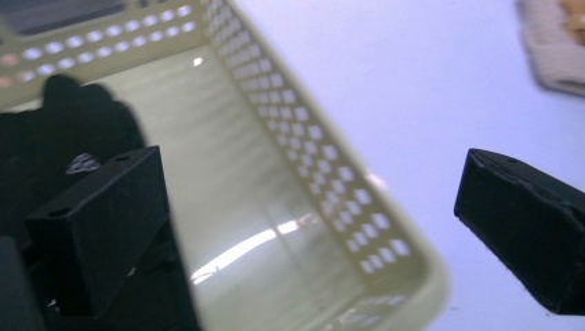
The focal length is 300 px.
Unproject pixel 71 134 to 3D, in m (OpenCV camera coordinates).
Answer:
(-0.149, -0.021, 0.199)

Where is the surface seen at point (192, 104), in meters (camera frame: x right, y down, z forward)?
(-0.086, -0.053, 0.256)

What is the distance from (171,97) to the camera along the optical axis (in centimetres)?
25.7

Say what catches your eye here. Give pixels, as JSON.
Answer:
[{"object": "basket", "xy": [331, 171]}]

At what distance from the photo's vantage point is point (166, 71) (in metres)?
0.270

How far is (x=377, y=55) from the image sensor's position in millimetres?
308

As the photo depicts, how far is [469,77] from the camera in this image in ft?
0.997

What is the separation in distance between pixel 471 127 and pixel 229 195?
0.733ft

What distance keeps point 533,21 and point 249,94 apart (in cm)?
34.0

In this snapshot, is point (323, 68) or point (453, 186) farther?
point (323, 68)

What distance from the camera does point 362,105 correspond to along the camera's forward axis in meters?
0.274

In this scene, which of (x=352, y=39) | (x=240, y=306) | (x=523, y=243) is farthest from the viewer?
(x=352, y=39)

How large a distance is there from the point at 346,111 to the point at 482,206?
204 millimetres

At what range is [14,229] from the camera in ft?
0.550

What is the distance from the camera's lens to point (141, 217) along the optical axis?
74 mm

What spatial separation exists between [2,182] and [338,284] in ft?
0.713

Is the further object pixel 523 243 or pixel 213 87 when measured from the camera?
pixel 213 87

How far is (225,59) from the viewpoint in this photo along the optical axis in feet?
0.873
